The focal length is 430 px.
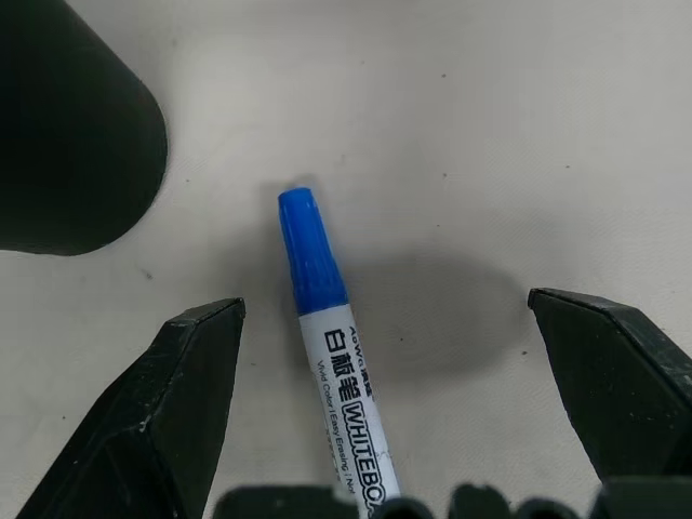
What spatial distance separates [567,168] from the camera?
0.119m

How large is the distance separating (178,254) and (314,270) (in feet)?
0.145

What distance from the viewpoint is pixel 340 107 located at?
5.04 inches

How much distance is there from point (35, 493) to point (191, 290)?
0.074 m

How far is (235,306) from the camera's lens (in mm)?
94

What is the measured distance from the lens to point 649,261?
0.113 meters

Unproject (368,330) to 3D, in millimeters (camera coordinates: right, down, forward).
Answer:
(6, 18, 115)

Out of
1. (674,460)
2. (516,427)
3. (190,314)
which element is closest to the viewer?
(674,460)

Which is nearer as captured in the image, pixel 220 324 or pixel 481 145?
pixel 220 324

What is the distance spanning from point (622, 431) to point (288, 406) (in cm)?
7.6

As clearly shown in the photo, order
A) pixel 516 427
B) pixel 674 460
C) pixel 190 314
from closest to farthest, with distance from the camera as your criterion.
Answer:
pixel 674 460
pixel 190 314
pixel 516 427

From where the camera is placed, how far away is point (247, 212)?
0.411 feet

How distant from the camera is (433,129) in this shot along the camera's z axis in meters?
0.124

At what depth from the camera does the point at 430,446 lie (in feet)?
0.359

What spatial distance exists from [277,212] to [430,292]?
4.9 centimetres

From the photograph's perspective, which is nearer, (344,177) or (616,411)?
(616,411)

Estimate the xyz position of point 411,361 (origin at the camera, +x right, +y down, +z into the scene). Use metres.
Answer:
(0.017, 0.026, 0.113)

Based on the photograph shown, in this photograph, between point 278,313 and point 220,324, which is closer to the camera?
point 220,324

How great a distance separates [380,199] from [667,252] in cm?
7.9

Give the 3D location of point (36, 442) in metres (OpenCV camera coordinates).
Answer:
(-0.087, 0.051, 0.118)

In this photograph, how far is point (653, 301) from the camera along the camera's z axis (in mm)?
112

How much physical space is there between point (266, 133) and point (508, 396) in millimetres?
101

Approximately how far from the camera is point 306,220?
11.3 centimetres
